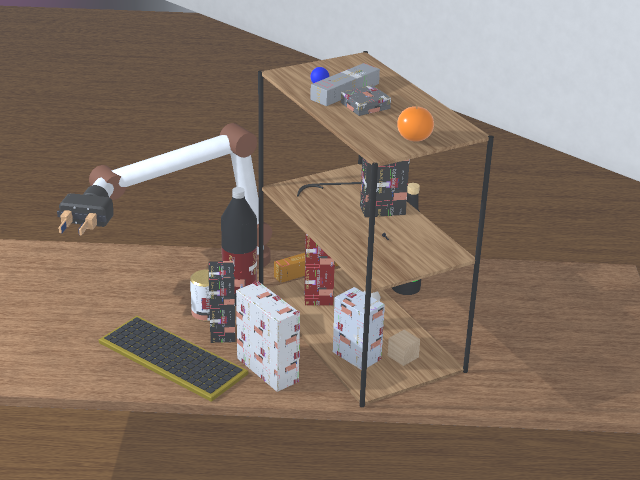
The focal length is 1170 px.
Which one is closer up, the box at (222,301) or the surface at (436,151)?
the surface at (436,151)

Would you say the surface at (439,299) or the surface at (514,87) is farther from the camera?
the surface at (514,87)

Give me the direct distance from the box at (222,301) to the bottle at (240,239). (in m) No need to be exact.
0.2m

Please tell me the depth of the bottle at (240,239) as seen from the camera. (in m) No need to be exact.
2.9m

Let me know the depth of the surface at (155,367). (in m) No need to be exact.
2.7m

